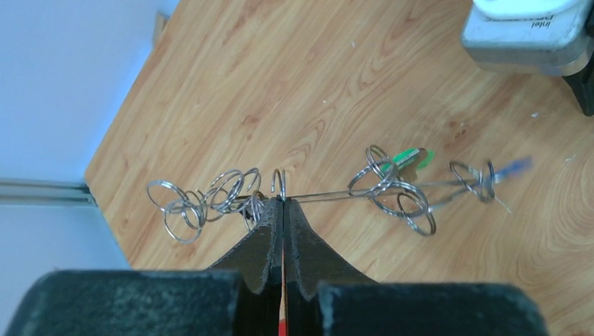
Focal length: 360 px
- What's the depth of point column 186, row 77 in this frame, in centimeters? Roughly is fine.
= 49
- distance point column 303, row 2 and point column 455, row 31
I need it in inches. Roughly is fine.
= 7
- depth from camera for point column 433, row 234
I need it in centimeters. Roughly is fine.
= 30
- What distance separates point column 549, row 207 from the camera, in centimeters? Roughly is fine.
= 26
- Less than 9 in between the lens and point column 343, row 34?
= no
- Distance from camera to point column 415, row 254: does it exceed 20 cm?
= yes
